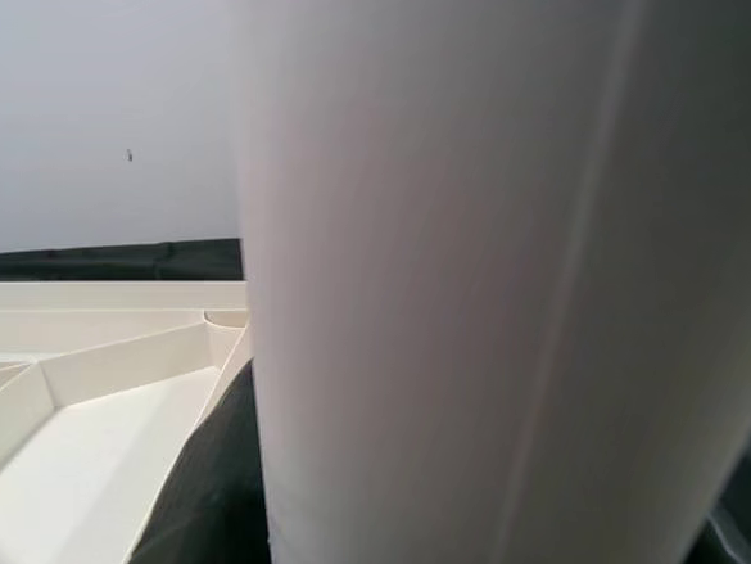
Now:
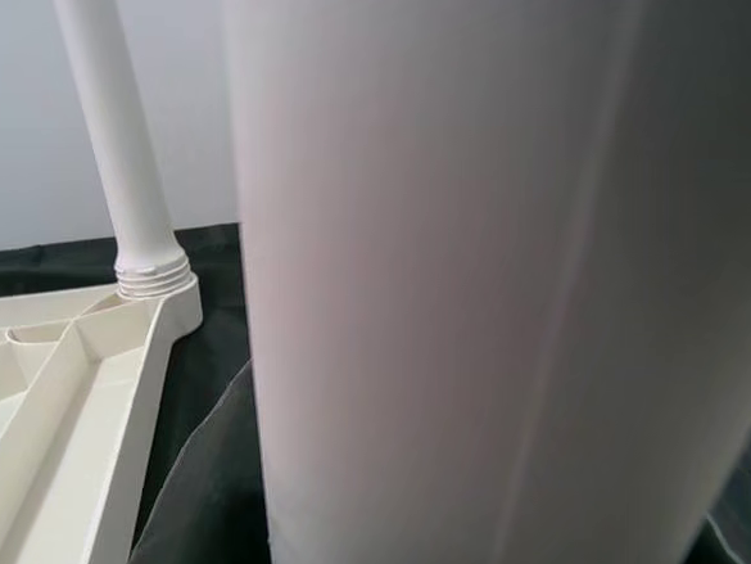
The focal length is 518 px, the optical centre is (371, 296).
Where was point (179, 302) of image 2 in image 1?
hidden
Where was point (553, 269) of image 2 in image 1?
moved
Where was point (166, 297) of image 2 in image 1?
hidden
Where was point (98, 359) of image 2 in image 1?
hidden
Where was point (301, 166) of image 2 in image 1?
moved
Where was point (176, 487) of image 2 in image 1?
on the gripper
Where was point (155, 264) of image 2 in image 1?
hidden
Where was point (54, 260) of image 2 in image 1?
[222, 252]
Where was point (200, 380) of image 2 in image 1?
hidden
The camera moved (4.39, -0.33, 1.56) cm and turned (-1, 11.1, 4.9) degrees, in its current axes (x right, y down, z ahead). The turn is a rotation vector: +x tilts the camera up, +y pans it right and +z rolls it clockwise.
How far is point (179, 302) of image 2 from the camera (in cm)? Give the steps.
In image 1: hidden, so can't triangulate
Depth by eye ~ 36.6 cm
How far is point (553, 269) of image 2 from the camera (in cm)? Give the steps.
In image 1: it moved, so can't triangulate
Depth by eye ~ 5.0 cm
